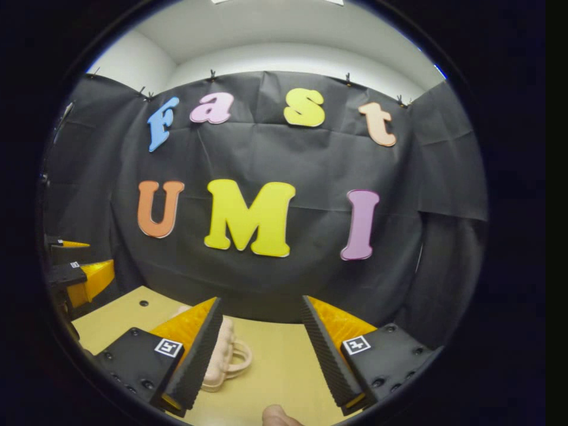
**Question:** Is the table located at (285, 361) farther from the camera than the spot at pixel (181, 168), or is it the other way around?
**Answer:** The spot at pixel (181, 168).

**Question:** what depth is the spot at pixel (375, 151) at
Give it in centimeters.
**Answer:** 78.7cm.

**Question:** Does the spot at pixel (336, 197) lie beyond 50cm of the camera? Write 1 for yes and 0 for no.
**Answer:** 1

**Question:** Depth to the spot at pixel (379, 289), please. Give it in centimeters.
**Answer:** 76.4cm.

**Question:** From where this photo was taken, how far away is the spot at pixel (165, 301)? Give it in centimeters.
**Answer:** 74.1cm.

